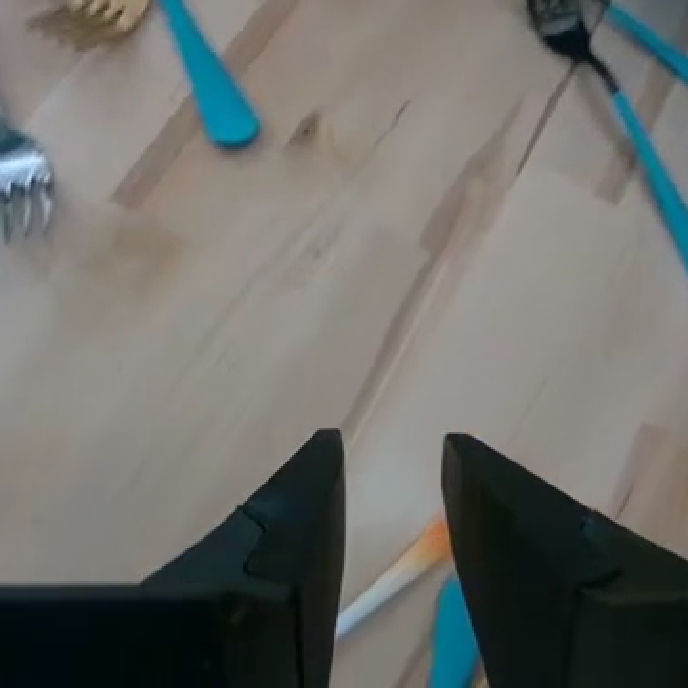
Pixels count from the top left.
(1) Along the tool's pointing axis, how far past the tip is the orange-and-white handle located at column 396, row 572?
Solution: roughly 0.077 m
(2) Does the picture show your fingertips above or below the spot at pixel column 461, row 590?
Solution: above
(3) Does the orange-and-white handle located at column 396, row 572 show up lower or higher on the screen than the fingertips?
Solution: lower
